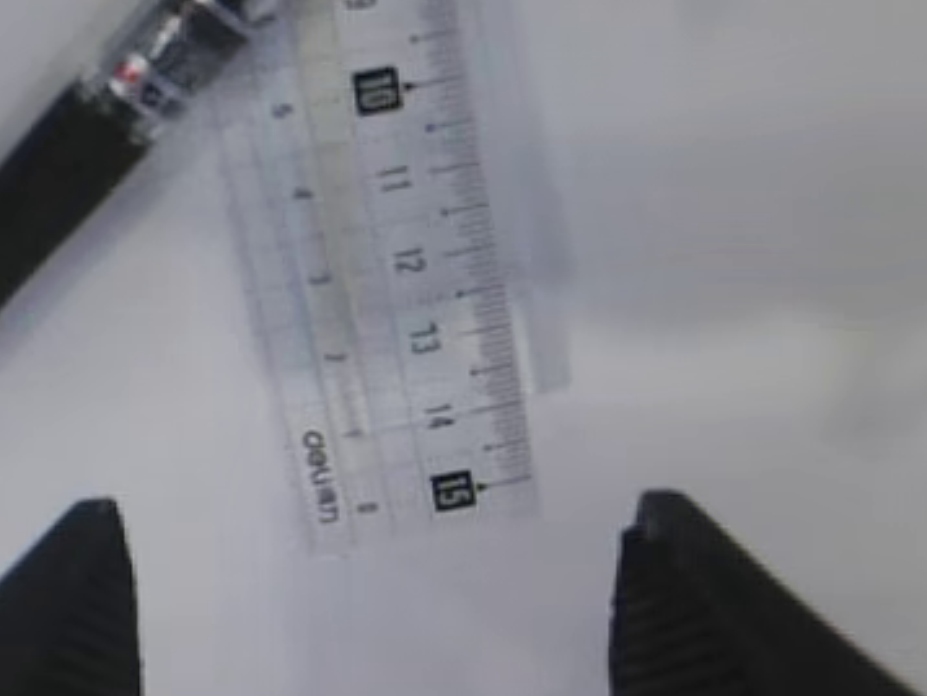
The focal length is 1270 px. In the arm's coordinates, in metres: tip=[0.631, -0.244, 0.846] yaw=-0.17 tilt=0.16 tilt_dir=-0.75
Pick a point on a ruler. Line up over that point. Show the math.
Ruler: at (345, 122)
Where the gripper would land: (324, 331)
Gap right in the picture ≈ 0.004 m
Gap up in the picture ≈ 0.023 m
Picture right, in the arm's axes = (cos(yaw), sin(yaw)) = (cos(-0.17), sin(-0.17)) = (0.986, -0.169)
Picture up, in the arm's axes = (-sin(yaw), cos(yaw)) = (0.169, 0.986)
Move = gap right × picture right + gap up × picture up = 0.004 × (0.986, -0.169) + 0.023 × (0.169, 0.986) = (0.008, 0.022) m
New position = tip + move = (0.631, -0.244) + (0.008, 0.022) = (0.639, -0.222) m
Length of the move = √(0.008² + 0.022²) = 0.023 m
Already lined up (within 0.02 m)? 0.023 ≥ 0.02, so no
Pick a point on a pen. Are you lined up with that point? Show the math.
Pen: at (94, 135)
Where the gripper would land: (324, 331)
Gap right in the picture ≈ -0.024 m
Gap up in the picture ≈ 0.023 m
Picture right, in the arm's axes = (cos(yaw), sin(yaw)) = (cos(-0.17), sin(-0.17)) = (0.986, -0.169)
Picture up, in the arm's axes = (-sin(yaw), cos(yaw)) = (0.169, 0.986)
Move = gap right × picture right + gap up × picture up = -0.024 × (0.986, -0.169) + 0.023 × (0.169, 0.986) = (-0.020, 0.027) m
New position = tip + move = (0.631, -0.244) + (-0.020, 0.027) = (0.611, -0.217) m
Length of the move = √((-0.020)² + 0.027²) = 0.034 m
Lined up (within 0.02 m)? 0.034 ≥ 0.02, so no
